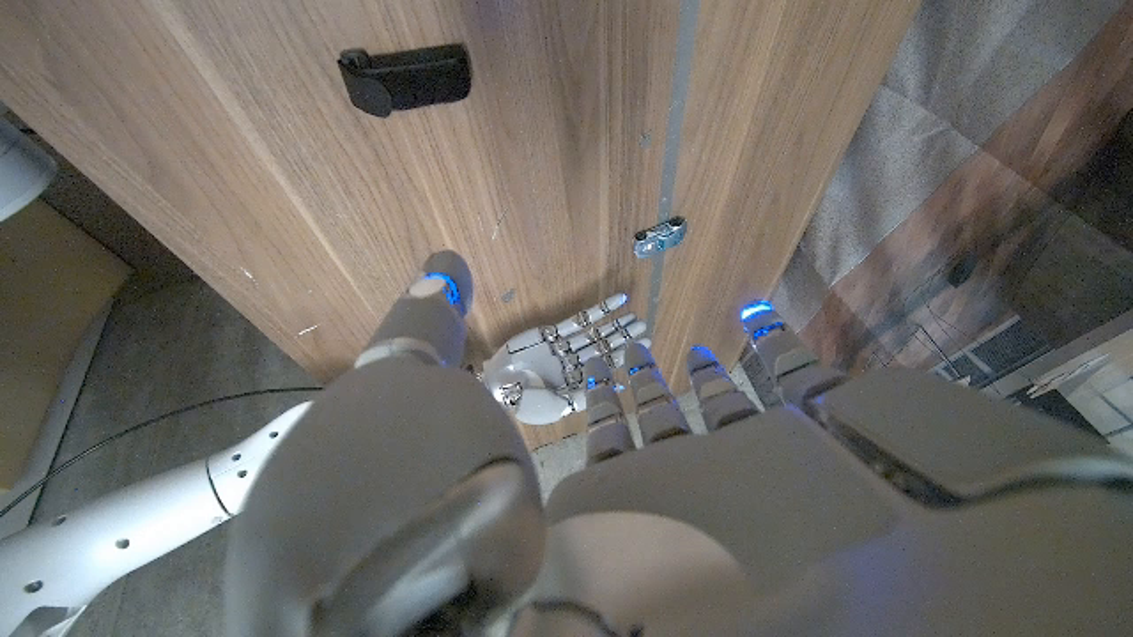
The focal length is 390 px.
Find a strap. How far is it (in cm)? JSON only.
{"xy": [406, 78], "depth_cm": 27.0}
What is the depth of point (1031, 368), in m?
0.418
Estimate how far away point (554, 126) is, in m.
0.360
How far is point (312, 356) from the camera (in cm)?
46.6
